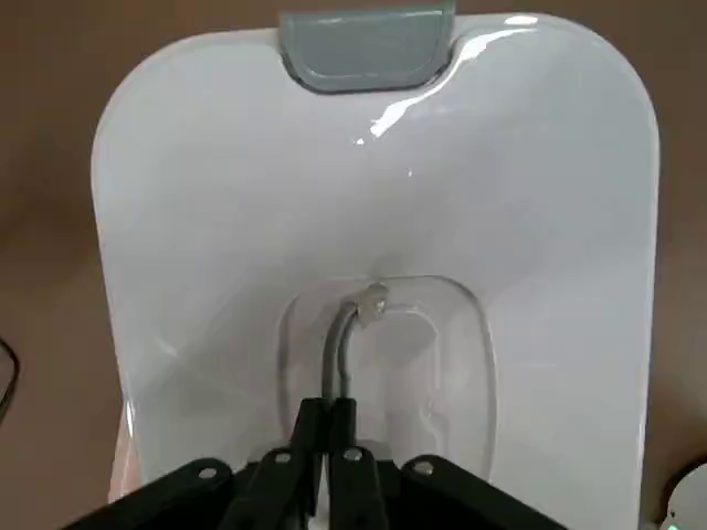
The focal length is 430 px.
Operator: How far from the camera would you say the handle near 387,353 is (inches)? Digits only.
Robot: 7.5
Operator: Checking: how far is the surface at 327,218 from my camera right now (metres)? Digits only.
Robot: 0.174
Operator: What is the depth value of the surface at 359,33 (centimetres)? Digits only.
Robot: 15.4
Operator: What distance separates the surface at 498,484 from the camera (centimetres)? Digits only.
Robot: 19.3
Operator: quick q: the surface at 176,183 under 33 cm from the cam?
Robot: yes
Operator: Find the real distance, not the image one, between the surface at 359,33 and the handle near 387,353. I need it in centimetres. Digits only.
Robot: 12.9
